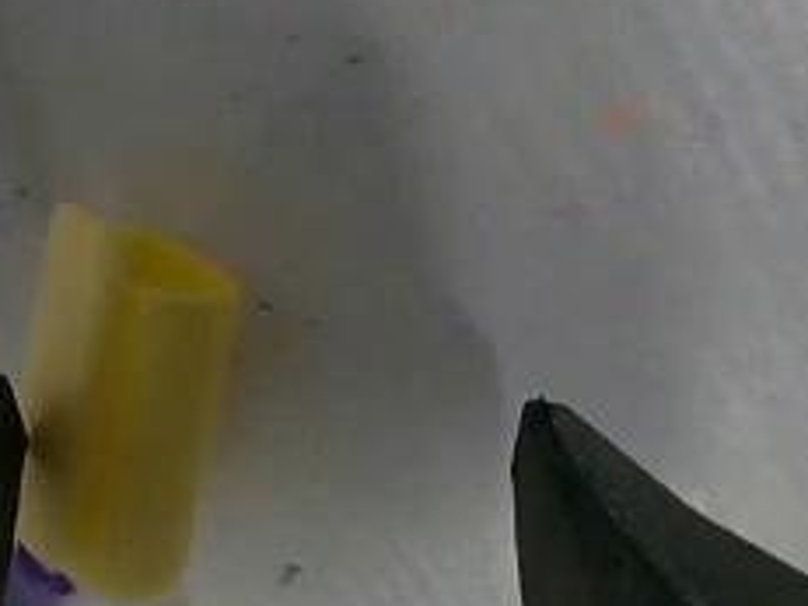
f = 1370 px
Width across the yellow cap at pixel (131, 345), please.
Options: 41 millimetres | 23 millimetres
23 millimetres
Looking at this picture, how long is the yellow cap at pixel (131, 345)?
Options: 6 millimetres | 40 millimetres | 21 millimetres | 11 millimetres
40 millimetres
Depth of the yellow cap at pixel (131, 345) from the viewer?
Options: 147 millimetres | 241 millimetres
147 millimetres
